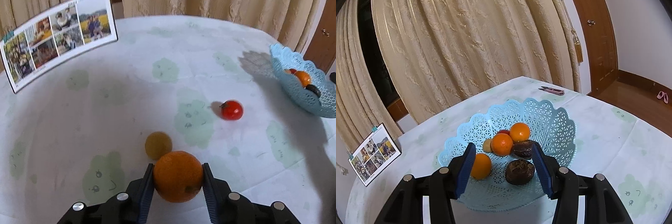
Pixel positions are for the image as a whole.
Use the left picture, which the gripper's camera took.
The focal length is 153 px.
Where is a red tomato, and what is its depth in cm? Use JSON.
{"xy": [232, 110], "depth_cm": 17.3}
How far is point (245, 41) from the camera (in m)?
0.367
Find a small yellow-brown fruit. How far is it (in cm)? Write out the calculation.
Location: (158, 144)
Endpoints: (145, 152), (169, 136)
Span in the image = √((169 − 145)² + (152 − 136)²) = 29 px
Physical span ≈ 2.7 cm
Depth = focal length × physical span / span in the image = 153 × 2.7 / 29 = 14.2 cm
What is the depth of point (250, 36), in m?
0.410
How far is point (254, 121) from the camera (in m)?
0.189
